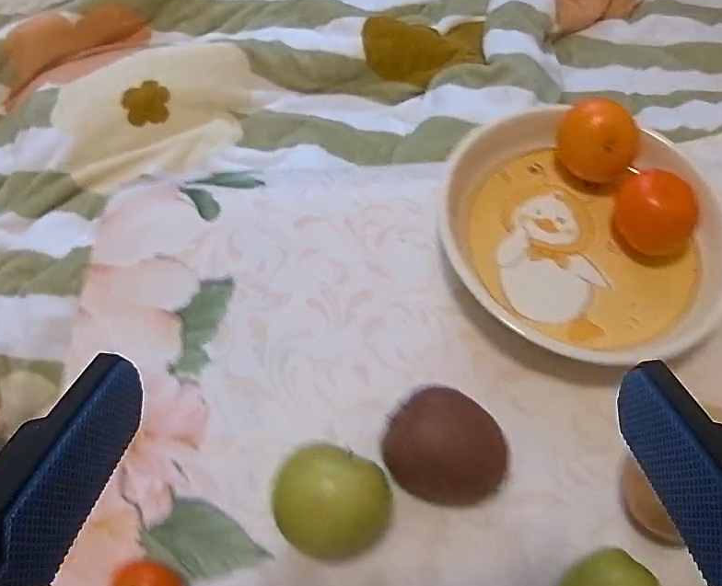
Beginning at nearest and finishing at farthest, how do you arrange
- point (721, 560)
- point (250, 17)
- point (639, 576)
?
point (721, 560) < point (639, 576) < point (250, 17)

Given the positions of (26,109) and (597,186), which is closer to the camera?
(597,186)

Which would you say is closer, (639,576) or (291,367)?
(639,576)

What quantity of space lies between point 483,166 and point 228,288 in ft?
0.617

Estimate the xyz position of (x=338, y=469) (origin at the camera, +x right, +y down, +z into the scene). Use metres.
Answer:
(-0.010, 0.079, 0.244)

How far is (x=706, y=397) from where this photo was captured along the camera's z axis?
29.4 centimetres

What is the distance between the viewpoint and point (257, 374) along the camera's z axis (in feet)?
1.045

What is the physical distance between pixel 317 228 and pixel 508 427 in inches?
6.89

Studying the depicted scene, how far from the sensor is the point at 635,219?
1.055 ft

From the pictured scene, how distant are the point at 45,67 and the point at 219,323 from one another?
65.7 cm

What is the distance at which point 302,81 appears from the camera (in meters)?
0.710

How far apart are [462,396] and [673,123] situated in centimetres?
55.8

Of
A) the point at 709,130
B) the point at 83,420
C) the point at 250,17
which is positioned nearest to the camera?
the point at 83,420

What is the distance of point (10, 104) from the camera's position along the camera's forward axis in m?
0.724

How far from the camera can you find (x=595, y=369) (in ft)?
1.020

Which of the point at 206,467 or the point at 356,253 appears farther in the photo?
the point at 356,253

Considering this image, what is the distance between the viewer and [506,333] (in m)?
0.327

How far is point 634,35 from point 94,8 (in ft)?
2.852

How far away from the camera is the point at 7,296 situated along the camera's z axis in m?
0.559

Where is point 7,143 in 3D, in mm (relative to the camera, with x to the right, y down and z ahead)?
(-513, -194, 683)

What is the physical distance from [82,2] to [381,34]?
471 mm

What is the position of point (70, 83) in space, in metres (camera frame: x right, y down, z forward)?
(-0.413, -0.277, 0.681)

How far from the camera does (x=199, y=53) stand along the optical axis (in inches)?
27.10
